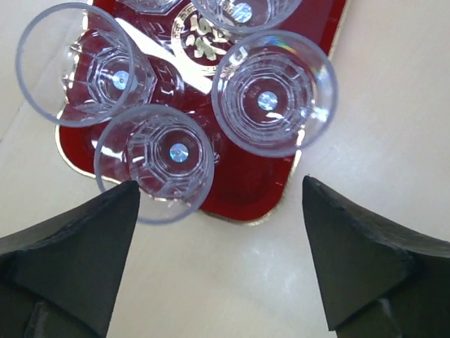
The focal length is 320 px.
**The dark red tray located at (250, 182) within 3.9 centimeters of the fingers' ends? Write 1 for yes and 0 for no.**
0

